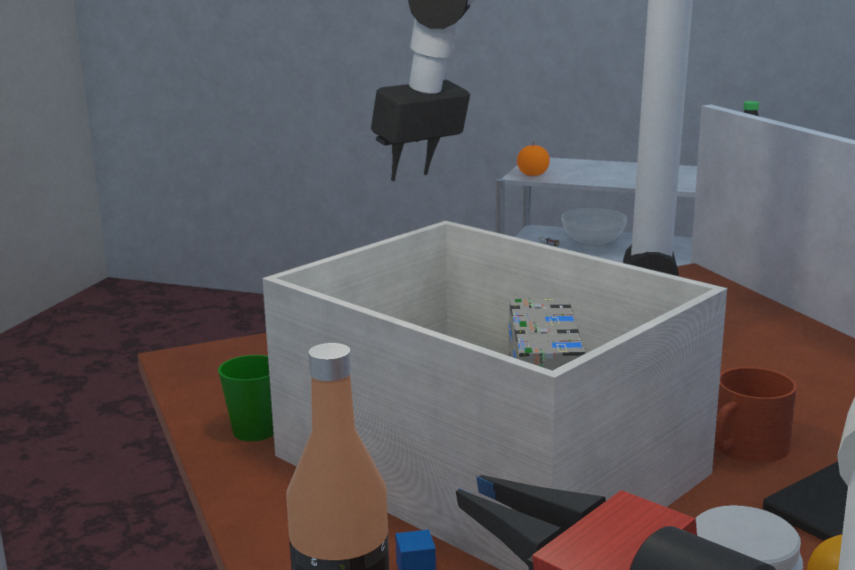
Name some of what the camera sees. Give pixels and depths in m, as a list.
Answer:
- block [415, 550]: 1.000 m
- bottle [336, 479]: 0.773 m

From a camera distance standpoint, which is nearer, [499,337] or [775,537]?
[775,537]

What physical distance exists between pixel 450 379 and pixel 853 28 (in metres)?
2.611

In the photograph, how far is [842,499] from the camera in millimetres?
1112

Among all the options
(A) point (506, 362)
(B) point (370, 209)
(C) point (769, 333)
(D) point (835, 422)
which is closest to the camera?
(A) point (506, 362)

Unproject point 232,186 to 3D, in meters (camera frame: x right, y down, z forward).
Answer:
(-0.739, -0.372, 4.019)

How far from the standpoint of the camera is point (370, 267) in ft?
4.198

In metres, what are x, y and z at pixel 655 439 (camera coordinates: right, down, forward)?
(0.230, 0.156, 1.073)

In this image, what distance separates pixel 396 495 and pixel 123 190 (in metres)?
3.347

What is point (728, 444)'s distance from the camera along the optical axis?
3.958 feet

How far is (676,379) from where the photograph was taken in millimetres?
1079

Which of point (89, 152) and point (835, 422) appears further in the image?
point (89, 152)

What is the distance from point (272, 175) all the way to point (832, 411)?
2.886 m

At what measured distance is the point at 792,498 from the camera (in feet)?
3.660

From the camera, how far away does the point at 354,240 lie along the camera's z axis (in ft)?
12.859

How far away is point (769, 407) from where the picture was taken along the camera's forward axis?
1.189 meters

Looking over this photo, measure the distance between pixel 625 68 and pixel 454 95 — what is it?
2115 mm

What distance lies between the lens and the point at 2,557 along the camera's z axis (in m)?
1.489
